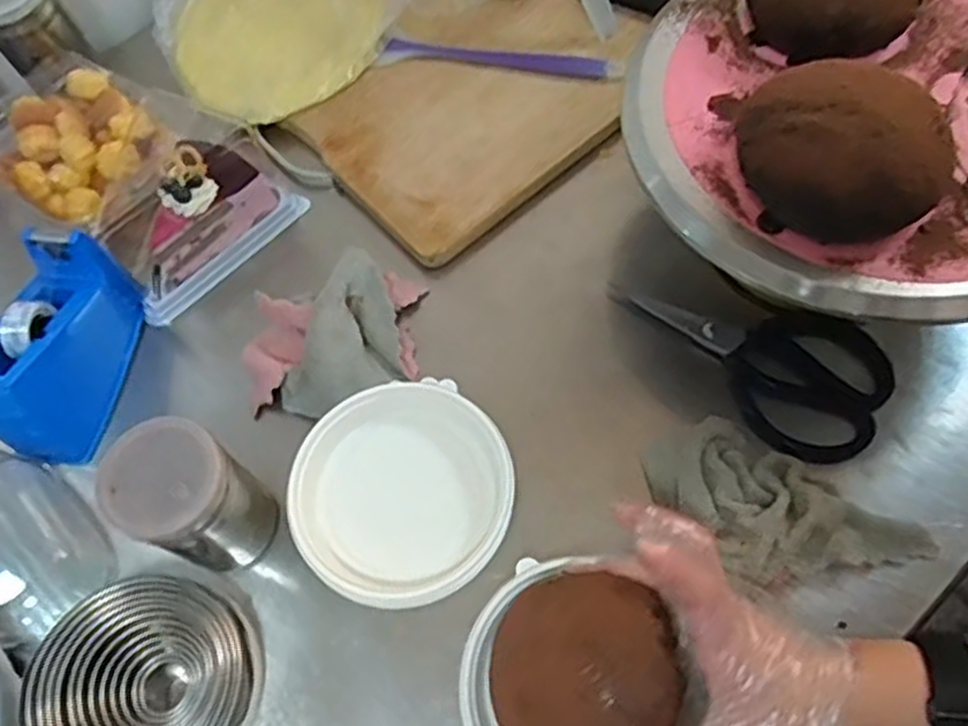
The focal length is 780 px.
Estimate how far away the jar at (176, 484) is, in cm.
46.9
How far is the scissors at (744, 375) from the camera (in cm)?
54.1
